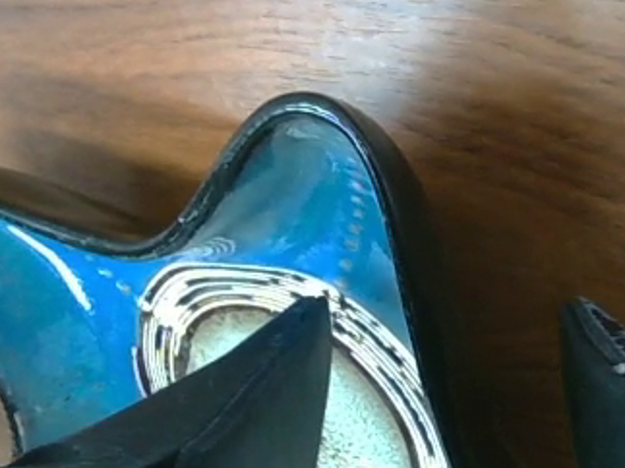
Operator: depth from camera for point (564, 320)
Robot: Point (564, 320) sits about 130 millimetres away.
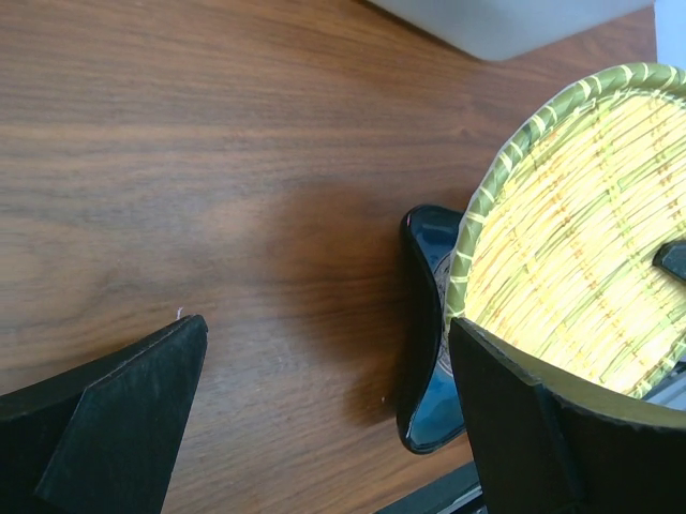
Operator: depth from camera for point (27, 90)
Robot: Point (27, 90) sits about 172 millimetres away.
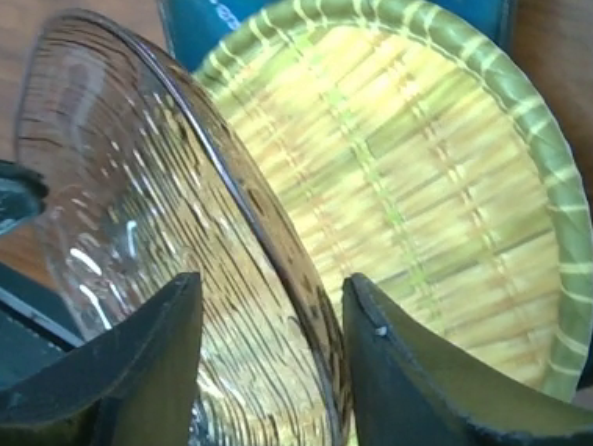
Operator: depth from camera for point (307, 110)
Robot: Point (307, 110) sits about 221 millimetres away.
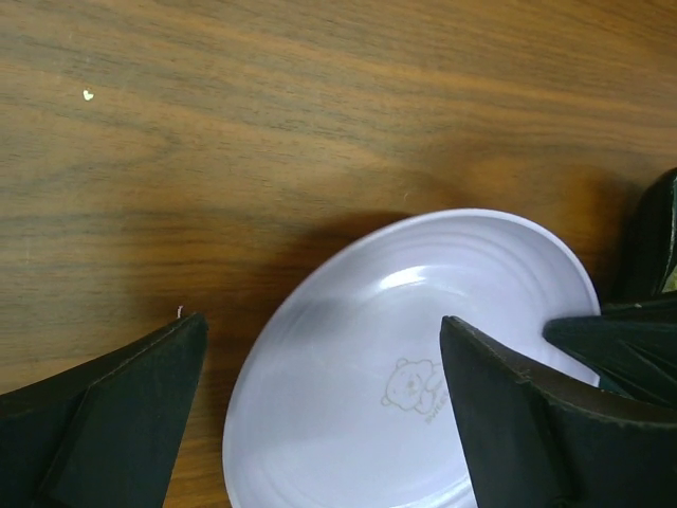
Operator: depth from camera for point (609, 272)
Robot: Point (609, 272) sits about 279 millimetres away.
